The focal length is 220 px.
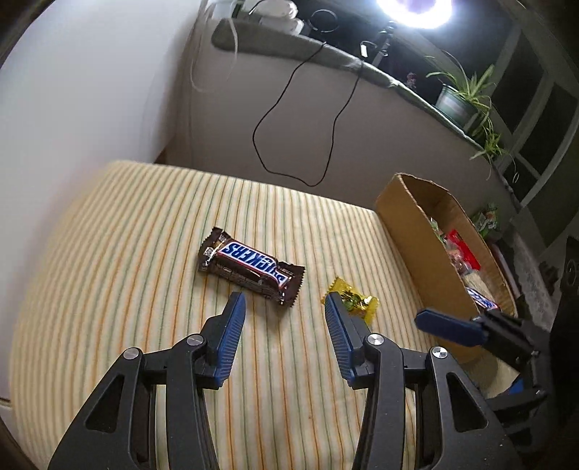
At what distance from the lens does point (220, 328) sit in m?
0.085

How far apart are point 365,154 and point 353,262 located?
0.444 m

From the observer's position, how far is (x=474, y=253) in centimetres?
27.3

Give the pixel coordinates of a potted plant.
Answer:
[460, 101]

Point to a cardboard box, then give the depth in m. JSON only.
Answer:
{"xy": [416, 250], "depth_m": 0.230}

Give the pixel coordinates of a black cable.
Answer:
(278,101)

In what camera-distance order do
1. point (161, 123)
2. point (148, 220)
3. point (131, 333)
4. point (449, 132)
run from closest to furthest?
point (131, 333)
point (148, 220)
point (161, 123)
point (449, 132)

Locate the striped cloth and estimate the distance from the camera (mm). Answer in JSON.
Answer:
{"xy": [145, 253], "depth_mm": 150}

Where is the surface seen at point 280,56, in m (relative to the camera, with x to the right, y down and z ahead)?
(-0.010, -0.390, 0.351)

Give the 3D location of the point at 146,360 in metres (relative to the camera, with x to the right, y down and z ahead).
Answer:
(-0.055, 0.047, 0.065)

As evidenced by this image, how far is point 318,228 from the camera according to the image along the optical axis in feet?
0.759

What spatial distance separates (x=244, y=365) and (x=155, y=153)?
17.89 inches

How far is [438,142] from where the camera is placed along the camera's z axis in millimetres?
504

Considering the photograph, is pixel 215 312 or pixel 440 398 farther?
pixel 215 312

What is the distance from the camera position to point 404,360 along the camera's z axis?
0.067 meters

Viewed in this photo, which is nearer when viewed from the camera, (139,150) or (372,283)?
(372,283)

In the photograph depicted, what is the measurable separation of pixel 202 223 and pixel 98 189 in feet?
0.413

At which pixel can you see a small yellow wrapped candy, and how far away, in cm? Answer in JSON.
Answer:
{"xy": [356, 302], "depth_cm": 17.8}

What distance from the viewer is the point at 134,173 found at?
0.630ft

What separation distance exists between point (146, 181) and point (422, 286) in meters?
0.325

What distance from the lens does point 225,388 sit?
0.114 metres

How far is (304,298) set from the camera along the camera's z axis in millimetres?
176
